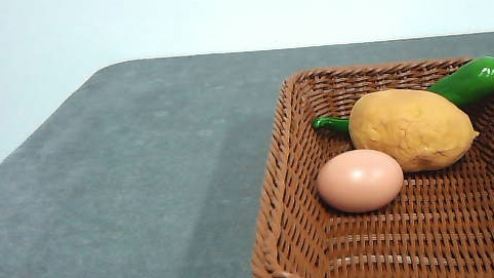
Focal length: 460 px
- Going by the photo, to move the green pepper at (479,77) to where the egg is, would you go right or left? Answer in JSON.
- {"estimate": "left"}
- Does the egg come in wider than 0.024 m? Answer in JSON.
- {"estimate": true}
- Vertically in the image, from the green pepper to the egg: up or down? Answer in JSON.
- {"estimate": "down"}
